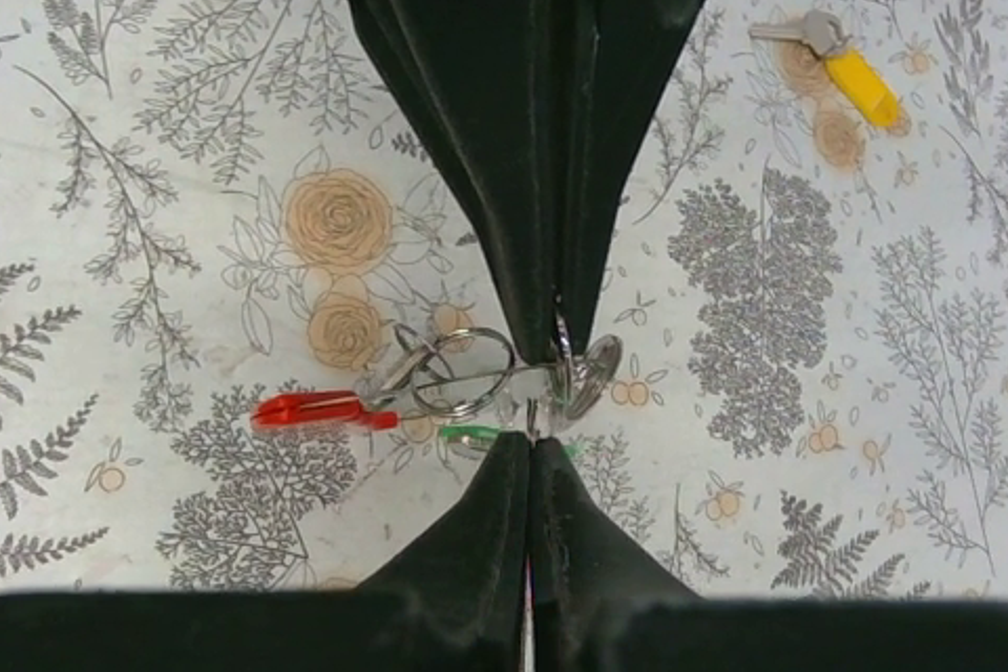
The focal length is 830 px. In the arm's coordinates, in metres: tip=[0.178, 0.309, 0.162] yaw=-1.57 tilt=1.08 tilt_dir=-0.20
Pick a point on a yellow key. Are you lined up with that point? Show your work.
Yellow key: at (851, 72)
Going straight down, the gripper lands at: (387, 474)
Error right in the image ~ 0.213 m
Error up in the image ~ 0.190 m
Image right, in the arm's axes = (cos(yaw), sin(yaw)) = (cos(-1.57), sin(-1.57)) = (0.001, -1.000)
Image up, in the arm's axes = (-sin(yaw), cos(yaw)) = (1.000, 0.001)
Move = error right * image right + error up * image up = 0.213 * (0.001, -1.000) + 0.190 * (1.000, 0.001) = (0.190, -0.213) m
New position = tip + move = (0.178, 0.309) + (0.190, -0.213) = (0.368, 0.096) m
Length of the move = sqrt(0.190**2 + (-0.213)**2) = 0.285 m
Lined up (within 0.02 m)? 0.285 >= 0.02, so no
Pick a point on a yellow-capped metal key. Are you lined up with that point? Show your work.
Yellow-capped metal key: at (817, 28)
Going straight down, the gripper lands at: (387, 474)
Error right in the image ~ 0.196 m
Error up in the image ~ 0.210 m
Image right, in the arm's axes = (cos(yaw), sin(yaw)) = (cos(-1.57), sin(-1.57)) = (0.001, -1.000)
Image up, in the arm's axes = (-sin(yaw), cos(yaw)) = (1.000, 0.001)
Move = error right * image right + error up * image up = 0.196 * (0.001, -1.000) + 0.210 * (1.000, 0.001) = (0.210, -0.196) m
New position = tip + move = (0.178, 0.309) + (0.210, -0.196) = (0.388, 0.113) m
Length of the move = sqrt(0.210**2 + (-0.196)**2) = 0.287 m
Lined up (within 0.02 m)? 0.287 >= 0.02, so no
